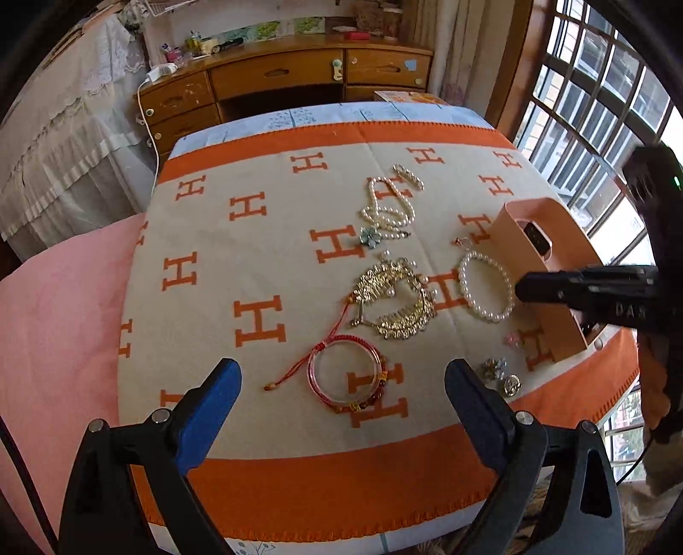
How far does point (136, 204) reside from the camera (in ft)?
2.978

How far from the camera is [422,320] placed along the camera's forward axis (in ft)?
0.726

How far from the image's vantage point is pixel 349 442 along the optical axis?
0.177m

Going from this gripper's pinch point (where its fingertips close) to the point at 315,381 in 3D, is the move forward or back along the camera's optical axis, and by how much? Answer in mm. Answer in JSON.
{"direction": "forward", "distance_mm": 67}

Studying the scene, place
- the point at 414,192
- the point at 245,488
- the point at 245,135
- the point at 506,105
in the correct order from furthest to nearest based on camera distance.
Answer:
the point at 506,105, the point at 245,135, the point at 414,192, the point at 245,488

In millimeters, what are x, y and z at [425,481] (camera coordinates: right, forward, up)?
(67, 158, -151)

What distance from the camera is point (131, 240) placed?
0.446 metres

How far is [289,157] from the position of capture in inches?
13.23

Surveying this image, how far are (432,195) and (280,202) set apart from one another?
7.33 inches

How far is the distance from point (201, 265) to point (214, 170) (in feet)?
0.573

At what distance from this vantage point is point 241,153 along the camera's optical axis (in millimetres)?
349

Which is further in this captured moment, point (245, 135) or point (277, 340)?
point (245, 135)

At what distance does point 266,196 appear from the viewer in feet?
0.974

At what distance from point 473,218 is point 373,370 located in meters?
0.218

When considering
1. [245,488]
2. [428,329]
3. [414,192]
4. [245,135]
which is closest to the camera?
[245,488]

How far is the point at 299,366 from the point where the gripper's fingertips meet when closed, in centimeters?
8.6

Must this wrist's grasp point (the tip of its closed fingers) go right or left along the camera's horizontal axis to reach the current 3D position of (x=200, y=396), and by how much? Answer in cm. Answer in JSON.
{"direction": "left", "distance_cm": 5.1}

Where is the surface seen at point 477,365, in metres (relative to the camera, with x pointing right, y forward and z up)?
(0.121, 0.202, -0.067)

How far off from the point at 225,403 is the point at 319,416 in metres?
0.110

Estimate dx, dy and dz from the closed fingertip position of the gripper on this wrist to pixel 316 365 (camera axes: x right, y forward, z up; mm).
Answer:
(-19, 75, -27)

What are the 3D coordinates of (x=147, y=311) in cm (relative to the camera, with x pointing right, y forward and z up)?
(-20.6, 22.5, -2.3)

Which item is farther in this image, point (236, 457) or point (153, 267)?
point (153, 267)

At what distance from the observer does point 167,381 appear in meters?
0.194

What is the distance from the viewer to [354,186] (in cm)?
30.4

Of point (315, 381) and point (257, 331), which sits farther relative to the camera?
point (257, 331)

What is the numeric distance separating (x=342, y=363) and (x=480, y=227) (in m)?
0.225

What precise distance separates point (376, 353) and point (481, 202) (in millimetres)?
246
